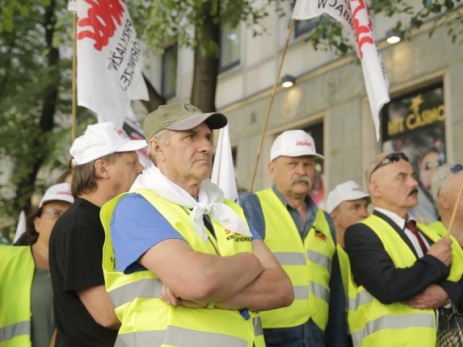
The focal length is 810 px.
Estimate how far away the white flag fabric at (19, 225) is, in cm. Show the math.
Opposite edges: (23, 210), (14, 244)
Physical size ≈ 26.9 cm
Apparent size = √((23 - 14)² + (244 - 210)²) = 35 px
Depth = focal length × physical size / apparent size = 810 × 26.9 / 35 = 622.5 cm
